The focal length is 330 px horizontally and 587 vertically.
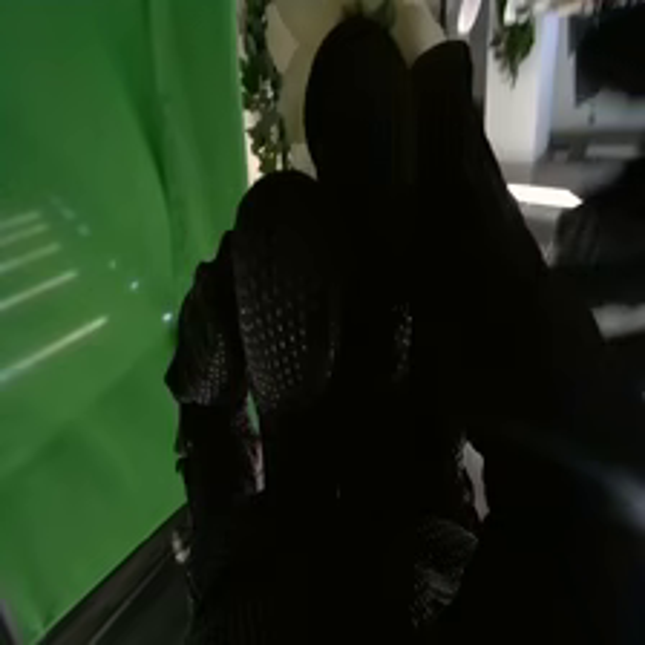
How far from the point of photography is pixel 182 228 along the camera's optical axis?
1.32 metres

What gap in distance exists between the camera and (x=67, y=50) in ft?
3.25

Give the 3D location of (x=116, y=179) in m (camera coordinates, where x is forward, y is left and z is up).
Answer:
(1.120, 0.726, 0.274)

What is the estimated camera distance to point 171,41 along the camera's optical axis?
122.2 centimetres

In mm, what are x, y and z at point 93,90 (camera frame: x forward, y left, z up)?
(1048, 755, 420)

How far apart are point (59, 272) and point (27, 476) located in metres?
0.37

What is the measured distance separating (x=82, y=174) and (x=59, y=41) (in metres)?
0.22

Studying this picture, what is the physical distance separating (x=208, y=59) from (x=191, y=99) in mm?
127

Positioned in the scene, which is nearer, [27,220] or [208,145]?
[27,220]

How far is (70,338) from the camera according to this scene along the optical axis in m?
1.06

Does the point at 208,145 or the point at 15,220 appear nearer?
the point at 15,220

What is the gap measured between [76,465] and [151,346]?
321 millimetres

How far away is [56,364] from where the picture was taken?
1038mm

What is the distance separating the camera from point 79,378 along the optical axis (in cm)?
108.7

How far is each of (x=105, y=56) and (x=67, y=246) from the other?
37.2 cm

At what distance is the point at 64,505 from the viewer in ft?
3.58

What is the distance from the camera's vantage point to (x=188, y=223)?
1337 mm

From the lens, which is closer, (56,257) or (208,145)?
(56,257)

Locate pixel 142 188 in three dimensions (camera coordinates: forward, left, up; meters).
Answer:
(1.185, 0.671, 0.271)

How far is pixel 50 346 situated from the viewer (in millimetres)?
1024

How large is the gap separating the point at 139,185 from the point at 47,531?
0.72 m
